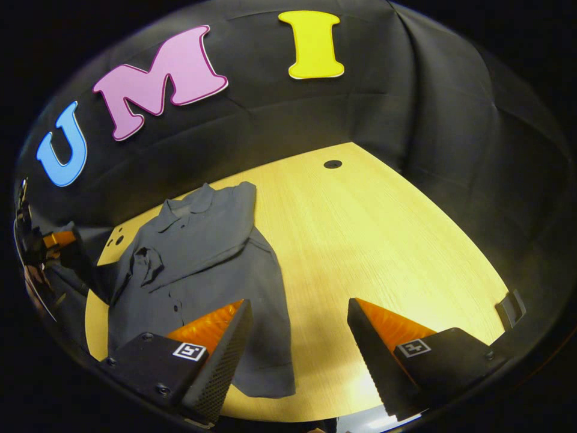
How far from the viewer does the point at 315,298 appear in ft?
0.83

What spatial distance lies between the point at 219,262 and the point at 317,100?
1.800 feet

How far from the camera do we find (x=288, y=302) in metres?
0.26

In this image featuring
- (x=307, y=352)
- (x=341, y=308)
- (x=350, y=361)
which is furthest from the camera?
(x=341, y=308)

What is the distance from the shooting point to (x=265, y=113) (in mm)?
472

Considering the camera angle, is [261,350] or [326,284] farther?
[326,284]

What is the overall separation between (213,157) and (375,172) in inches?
18.99

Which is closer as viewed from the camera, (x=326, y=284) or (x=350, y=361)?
(x=350, y=361)

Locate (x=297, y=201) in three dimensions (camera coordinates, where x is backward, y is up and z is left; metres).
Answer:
(-0.442, 0.039, -0.020)

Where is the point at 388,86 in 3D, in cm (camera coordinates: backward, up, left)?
(-43.5, 50.1, -32.9)

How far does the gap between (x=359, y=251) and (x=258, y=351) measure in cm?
23.4

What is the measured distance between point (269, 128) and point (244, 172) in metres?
0.20

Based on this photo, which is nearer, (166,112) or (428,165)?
(166,112)

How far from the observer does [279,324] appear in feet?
0.76

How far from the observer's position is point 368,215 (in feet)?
1.15

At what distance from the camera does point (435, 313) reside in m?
0.17

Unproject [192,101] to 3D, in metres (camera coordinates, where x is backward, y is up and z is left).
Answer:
(-0.369, 0.339, 0.253)

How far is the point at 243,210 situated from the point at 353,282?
11.61 inches

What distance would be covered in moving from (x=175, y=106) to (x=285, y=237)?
474 millimetres

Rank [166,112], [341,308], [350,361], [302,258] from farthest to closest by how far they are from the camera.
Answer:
[166,112], [302,258], [341,308], [350,361]

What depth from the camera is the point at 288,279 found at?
0.29 meters

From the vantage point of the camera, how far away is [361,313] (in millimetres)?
109

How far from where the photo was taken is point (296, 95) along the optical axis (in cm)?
44.4
